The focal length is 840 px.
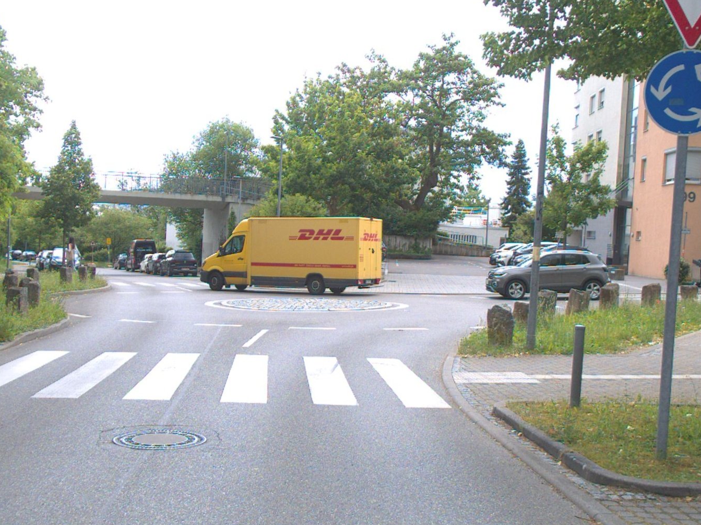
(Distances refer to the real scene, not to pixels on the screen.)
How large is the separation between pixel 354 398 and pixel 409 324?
9.35 meters

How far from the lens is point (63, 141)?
3949 centimetres

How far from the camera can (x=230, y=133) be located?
71.4 m

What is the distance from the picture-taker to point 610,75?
8.06 metres

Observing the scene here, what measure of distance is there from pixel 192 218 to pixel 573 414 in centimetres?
6636

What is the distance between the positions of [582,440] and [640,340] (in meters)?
9.08

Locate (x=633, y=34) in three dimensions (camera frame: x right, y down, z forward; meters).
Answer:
(2.73, -2.10, 8.28)

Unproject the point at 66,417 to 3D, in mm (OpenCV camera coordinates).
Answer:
(-2613, 1362, 7622)

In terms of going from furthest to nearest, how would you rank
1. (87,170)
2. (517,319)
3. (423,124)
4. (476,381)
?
(423,124), (87,170), (517,319), (476,381)

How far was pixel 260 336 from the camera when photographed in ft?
50.5

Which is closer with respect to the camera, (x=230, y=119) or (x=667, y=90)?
(x=667, y=90)

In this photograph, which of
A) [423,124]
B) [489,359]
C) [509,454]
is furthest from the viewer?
[423,124]

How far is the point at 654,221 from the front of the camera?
46572 mm

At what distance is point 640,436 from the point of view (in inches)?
271

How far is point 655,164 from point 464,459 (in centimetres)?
4382

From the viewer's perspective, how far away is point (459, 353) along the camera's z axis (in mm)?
13353

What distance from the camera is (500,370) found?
11616 mm

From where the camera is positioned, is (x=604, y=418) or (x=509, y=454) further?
(x=604, y=418)

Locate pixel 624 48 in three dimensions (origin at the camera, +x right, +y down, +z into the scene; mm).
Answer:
(2709, -2027, 8509)

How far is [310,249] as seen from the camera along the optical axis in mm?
30371

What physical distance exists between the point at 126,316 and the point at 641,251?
36.7 m

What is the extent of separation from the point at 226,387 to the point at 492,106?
57.9m

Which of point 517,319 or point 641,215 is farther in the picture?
point 641,215
